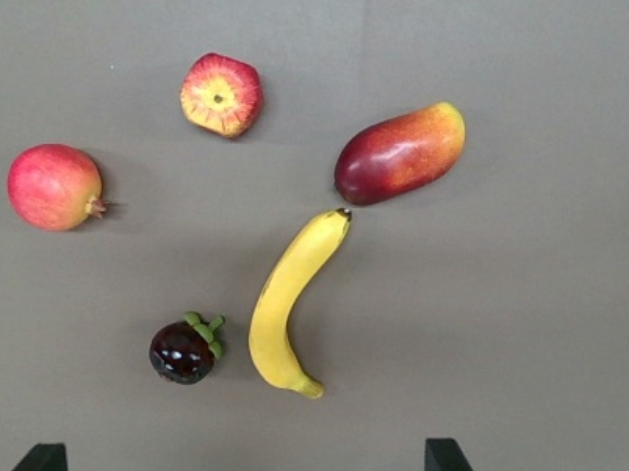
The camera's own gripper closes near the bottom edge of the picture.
Q: In the gripper frame, what is the left/right and up/down move toward the apple at column 222, row 89 in centimeters? Tell me briefly.
A: 4.3 cm left and 14.3 cm up should do it.
Q: In the gripper frame, what is the left/right and up/down move toward the mango-like fruit at column 410, row 149 in centimeters? Tell me briefly.
A: 11.0 cm right and 9.5 cm up should do it.
Q: Is the banana at column 271, row 351 within 5 cm of the gripper's line of approach? Return a boolean.
A: False
Q: How far should I advance the hand so its fingertips are level with the mango-like fruit at column 410, row 149 in centimeters? Tell me briefly.
A: It's 34.4 cm.
Q: Given the gripper's current pointing direction, how far ahead of the fingertips is the banana at column 271, row 351 in centimeters? Tell me briefly.
A: About 39.2 cm along the axis.
